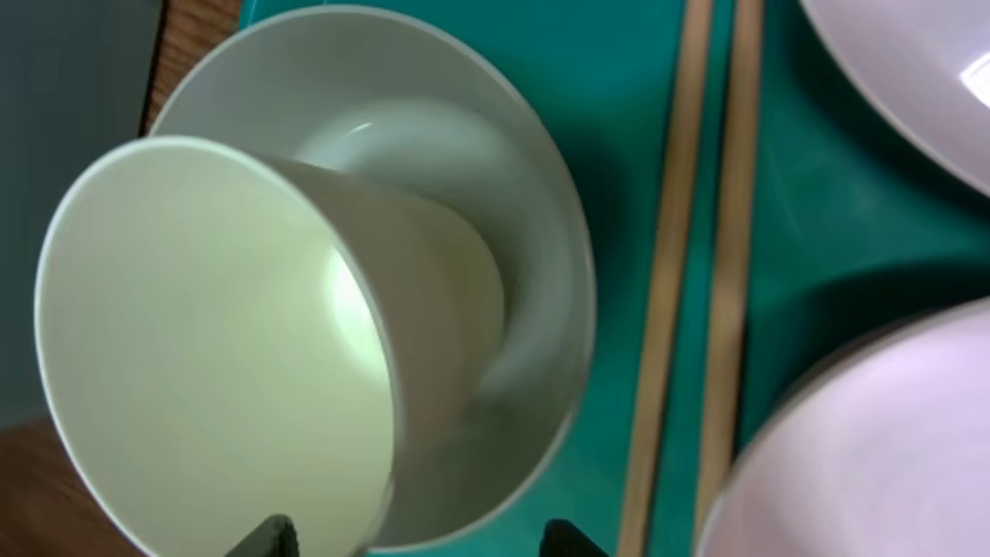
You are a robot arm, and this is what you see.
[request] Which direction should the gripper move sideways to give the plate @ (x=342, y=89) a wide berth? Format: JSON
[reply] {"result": "right"}
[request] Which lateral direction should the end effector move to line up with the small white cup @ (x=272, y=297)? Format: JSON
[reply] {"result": "left"}
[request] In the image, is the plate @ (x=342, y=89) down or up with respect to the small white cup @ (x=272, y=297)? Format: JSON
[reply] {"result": "up"}
